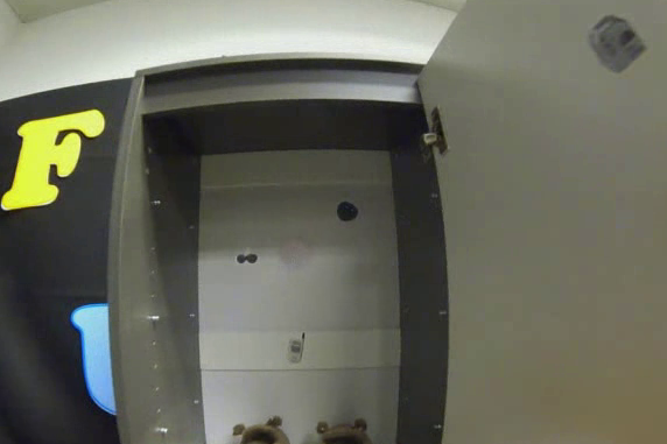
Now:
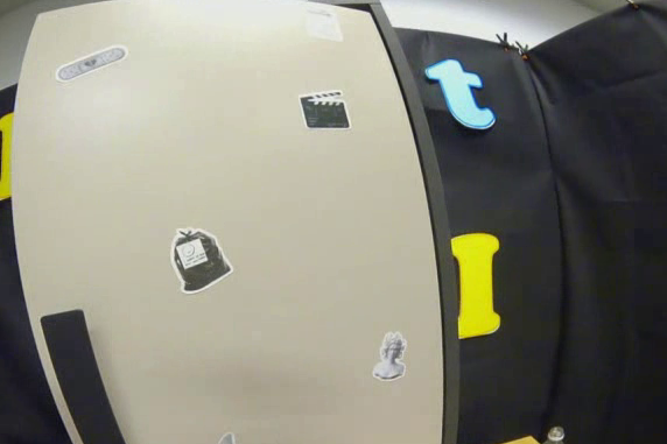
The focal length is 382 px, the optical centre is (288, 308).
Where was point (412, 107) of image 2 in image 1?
moved
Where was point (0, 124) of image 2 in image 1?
[23, 129]
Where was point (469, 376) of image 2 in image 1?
out of view
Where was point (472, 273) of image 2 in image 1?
hidden
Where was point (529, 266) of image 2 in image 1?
hidden
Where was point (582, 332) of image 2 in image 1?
hidden
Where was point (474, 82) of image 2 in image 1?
hidden
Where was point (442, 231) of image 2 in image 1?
moved
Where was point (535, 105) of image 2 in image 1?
hidden
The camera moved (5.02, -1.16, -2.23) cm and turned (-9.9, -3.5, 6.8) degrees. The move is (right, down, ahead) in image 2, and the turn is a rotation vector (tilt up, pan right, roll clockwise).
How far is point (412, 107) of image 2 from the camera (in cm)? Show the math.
Same point in image 1: it moved, so can't triangulate
Estimated depth ≈ 32.6 cm
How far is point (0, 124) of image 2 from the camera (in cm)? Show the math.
Same point in image 1: (23, 129)
Lens distortion: too large to triangulate
Estimated depth ≈ 67.3 cm
